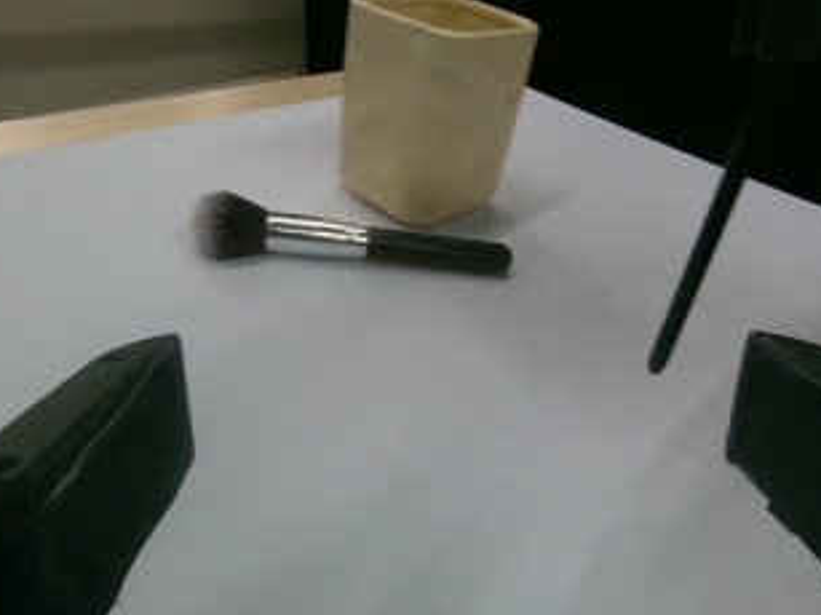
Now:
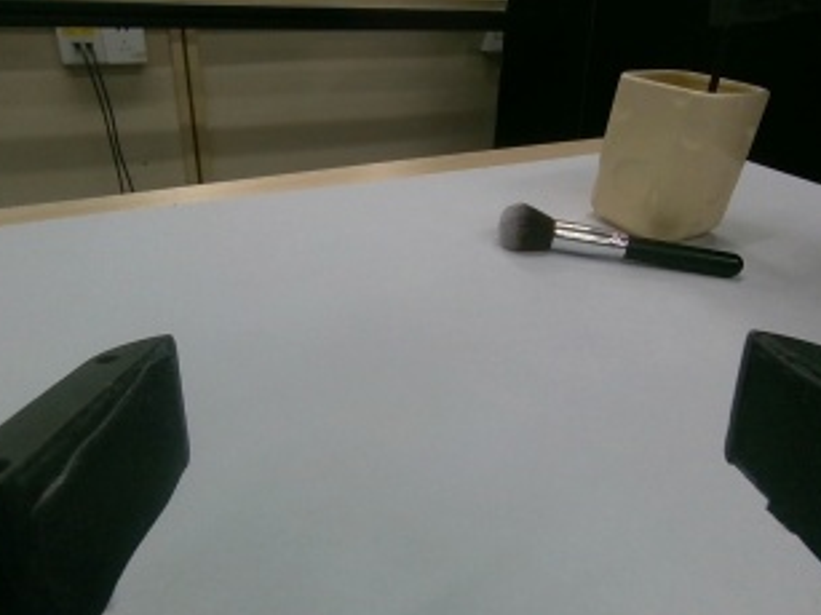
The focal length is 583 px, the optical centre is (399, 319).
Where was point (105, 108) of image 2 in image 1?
out of view
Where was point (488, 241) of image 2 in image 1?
[180, 248]
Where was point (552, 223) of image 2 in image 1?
[264, 217]
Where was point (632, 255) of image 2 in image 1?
[375, 253]
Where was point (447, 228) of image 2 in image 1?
[128, 226]
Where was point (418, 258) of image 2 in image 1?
[59, 287]
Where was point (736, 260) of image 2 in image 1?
[502, 254]
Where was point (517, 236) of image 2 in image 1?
[214, 242]
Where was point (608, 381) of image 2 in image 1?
[292, 499]
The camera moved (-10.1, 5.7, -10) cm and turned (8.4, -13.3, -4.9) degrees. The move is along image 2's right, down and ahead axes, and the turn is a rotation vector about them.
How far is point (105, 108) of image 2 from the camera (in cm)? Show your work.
In image 1: out of view, so can't triangulate
Estimated depth ≈ 132.0 cm
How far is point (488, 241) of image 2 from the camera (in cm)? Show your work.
In image 1: (180, 248)
Lens distortion: small
Without the rotation = (180, 248) rotated by (-8.4, 13.3, 4.9) degrees = (328, 324)
Shift in x = 328 - 488 = -160 px
Pixels from centre = 328 - 399 = -71 px
Depth = (focal length × move right - pixels from centre × move ahead) / shift = (583 × (-10.1) - (-71) × (-10)) / (-160) = (-5888.3 - 710) / (-160) = -6598.3 / (-160) = 41.2 cm
